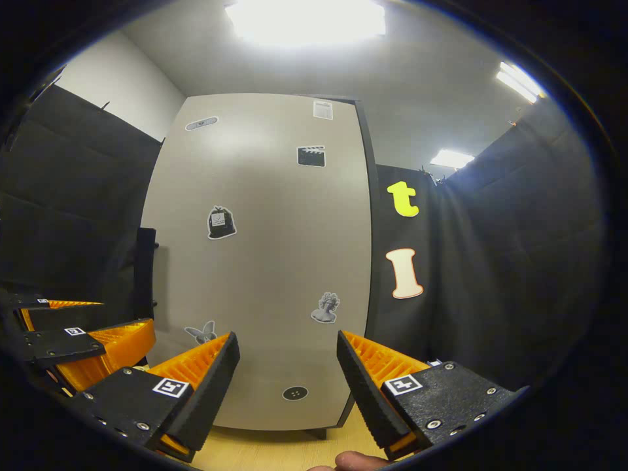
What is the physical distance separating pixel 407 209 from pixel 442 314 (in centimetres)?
67.4

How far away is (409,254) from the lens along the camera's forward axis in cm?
100.2

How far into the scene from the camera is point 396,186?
46.88 inches

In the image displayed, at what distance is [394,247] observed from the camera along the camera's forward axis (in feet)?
3.329

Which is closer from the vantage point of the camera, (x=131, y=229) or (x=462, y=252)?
(x=131, y=229)

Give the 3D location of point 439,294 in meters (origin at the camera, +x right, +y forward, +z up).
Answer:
(0.636, 0.870, -0.321)

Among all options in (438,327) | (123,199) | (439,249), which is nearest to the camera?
(123,199)

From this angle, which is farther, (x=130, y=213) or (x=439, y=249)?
(x=439, y=249)

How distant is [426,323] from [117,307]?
1.356 m

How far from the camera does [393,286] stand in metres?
0.927

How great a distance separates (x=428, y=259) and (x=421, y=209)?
0.345 meters

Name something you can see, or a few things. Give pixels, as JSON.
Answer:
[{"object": "dark bar", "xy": [146, 271]}, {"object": "light wooden tabletop", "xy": [272, 451]}]

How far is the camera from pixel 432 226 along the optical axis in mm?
1076

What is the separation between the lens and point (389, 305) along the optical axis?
0.886m

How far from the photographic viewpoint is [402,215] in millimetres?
1100

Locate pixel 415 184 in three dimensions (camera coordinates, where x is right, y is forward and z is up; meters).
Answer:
(0.658, 1.206, 0.366)

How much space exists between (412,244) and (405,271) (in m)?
0.175

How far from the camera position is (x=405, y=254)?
999mm
